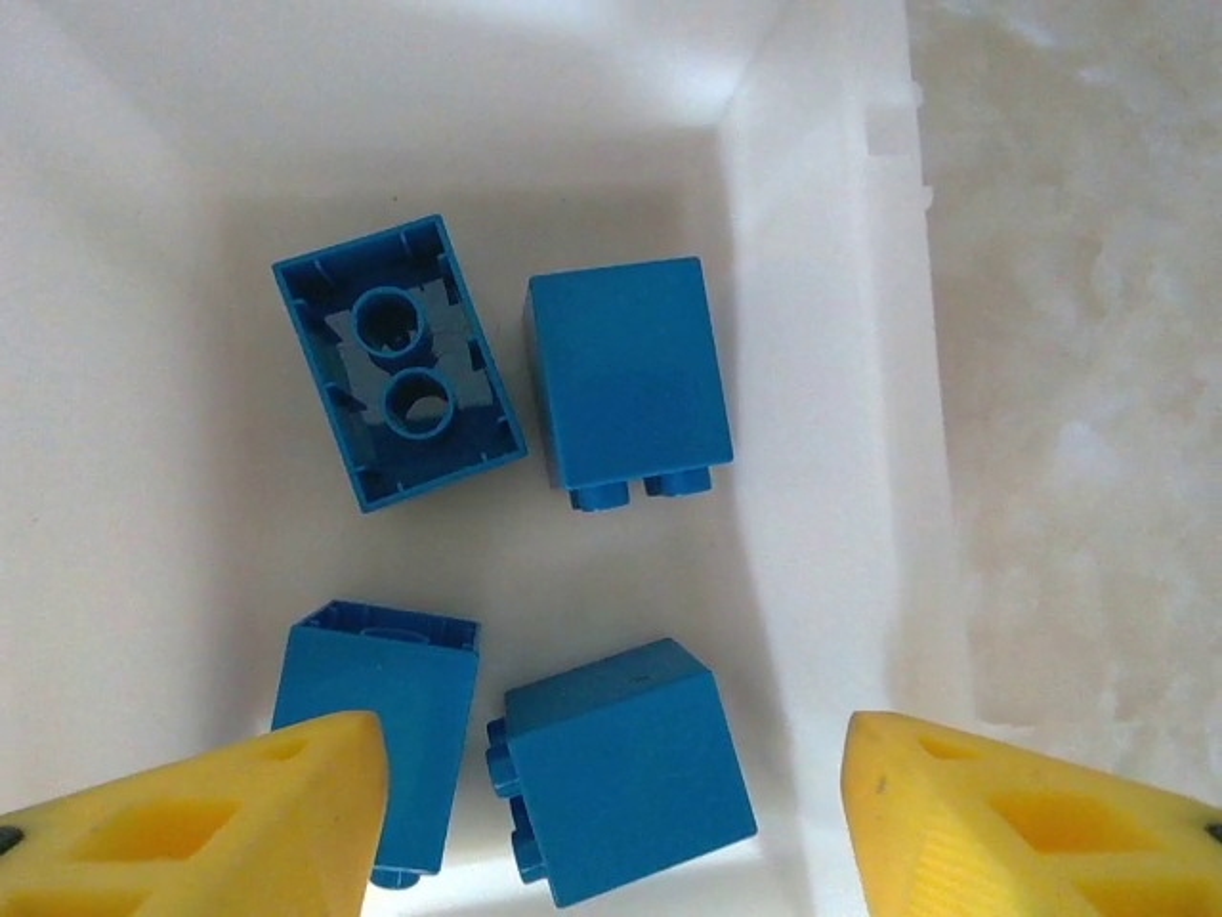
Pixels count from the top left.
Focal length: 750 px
<question>I'd like to know the width of the blue brick at column 621, row 335. In meters, please. Return JSON.</question>
<answer>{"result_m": 0.032}</answer>
<question>Width of the blue lego at column 613, row 763 please. In meters, please. Return JSON.</question>
<answer>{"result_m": 0.043}</answer>
<question>What length does the blue brick at column 621, row 335 have in meters? Return JSON.</question>
<answer>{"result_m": 0.046}</answer>
